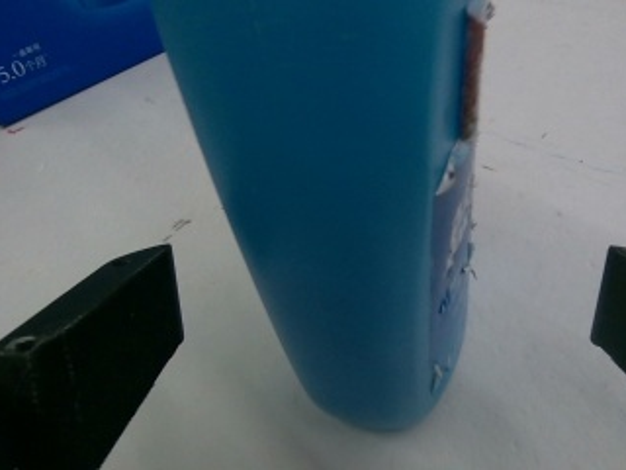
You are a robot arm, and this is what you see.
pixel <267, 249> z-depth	3.3 in
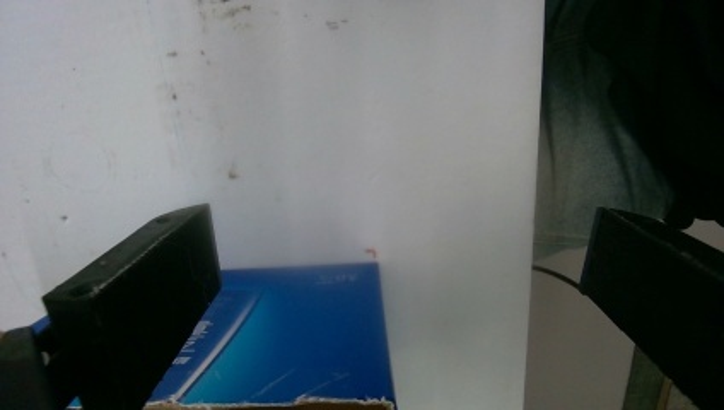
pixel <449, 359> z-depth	14.1 in
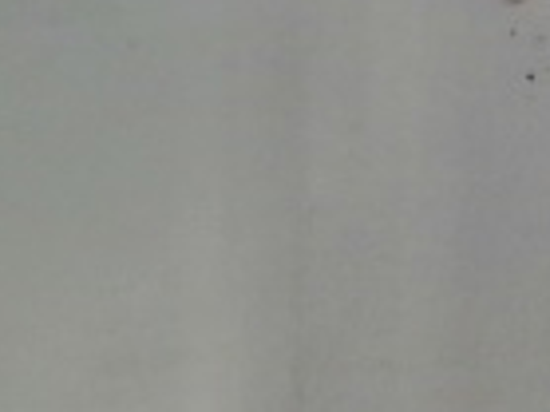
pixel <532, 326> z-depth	9.5 in
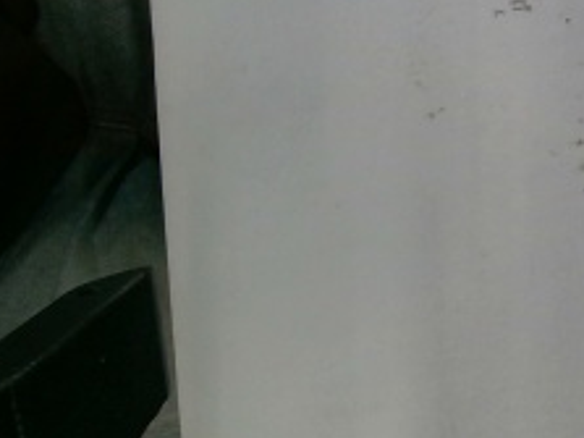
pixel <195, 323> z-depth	10.0 in
